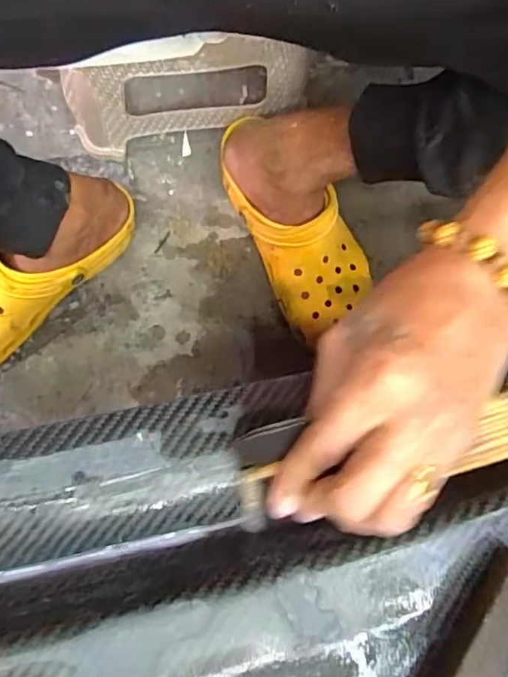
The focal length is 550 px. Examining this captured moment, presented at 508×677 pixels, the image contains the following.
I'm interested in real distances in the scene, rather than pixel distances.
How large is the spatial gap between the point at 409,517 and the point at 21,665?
0.183 meters

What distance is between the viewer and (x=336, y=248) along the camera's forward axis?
0.601 meters

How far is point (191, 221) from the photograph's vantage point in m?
0.643

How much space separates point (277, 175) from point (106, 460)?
0.356m

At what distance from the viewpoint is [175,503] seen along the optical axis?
283mm

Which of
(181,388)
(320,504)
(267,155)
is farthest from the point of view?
(181,388)

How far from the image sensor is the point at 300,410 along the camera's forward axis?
0.964 ft

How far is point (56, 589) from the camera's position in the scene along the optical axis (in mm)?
270

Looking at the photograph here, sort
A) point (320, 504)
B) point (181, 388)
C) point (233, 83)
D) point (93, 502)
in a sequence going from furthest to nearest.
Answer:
1. point (233, 83)
2. point (181, 388)
3. point (93, 502)
4. point (320, 504)

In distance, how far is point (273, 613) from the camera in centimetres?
25.3

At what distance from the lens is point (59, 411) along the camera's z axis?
1.908 feet

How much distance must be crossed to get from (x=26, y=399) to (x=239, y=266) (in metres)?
0.279

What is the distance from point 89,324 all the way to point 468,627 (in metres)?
0.476

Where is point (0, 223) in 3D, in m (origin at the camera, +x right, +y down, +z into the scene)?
(-0.206, -0.093, 0.440)

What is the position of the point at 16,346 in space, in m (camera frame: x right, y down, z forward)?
(-0.254, 0.008, 0.577)

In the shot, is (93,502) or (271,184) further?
(271,184)

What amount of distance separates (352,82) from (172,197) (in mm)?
278

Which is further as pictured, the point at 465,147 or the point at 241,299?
the point at 241,299

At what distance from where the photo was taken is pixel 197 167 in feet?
2.162

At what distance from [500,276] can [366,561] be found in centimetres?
14.4

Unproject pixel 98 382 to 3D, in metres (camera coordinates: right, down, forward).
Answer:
(-0.171, 0.048, 0.595)

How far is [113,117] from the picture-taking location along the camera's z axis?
0.593 m

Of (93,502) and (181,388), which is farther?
(181,388)
